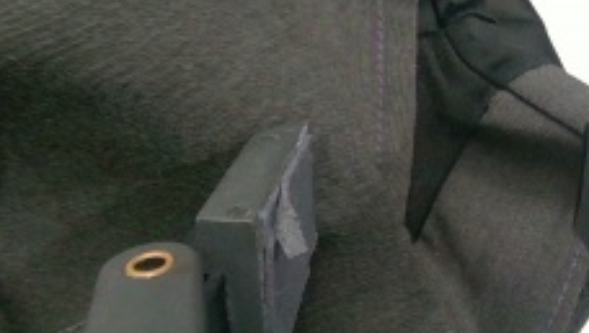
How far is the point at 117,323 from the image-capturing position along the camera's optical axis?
0.065 m

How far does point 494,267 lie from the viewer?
0.145 meters

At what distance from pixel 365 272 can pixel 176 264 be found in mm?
74

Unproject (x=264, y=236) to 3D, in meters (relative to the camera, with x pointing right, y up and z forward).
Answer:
(-0.004, -0.009, 0.078)

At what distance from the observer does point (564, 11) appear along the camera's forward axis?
9.01 inches

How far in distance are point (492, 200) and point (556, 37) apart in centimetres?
10.9

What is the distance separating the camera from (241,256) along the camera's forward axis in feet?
0.251

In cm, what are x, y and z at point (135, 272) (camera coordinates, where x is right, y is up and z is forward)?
(-1.9, -1.3, 7.4)

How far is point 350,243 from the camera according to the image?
0.139 meters

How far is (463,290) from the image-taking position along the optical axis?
0.148m

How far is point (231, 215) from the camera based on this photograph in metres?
0.077

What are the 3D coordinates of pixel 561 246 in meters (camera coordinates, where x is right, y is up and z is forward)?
(0.070, -0.021, 0.138)

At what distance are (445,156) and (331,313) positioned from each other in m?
0.058

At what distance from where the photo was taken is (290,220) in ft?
0.294

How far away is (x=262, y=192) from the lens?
0.084 metres

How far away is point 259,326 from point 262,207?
16mm

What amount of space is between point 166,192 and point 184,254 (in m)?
0.055

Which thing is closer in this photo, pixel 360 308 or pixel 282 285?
pixel 282 285

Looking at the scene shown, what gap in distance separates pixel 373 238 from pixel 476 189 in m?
0.038
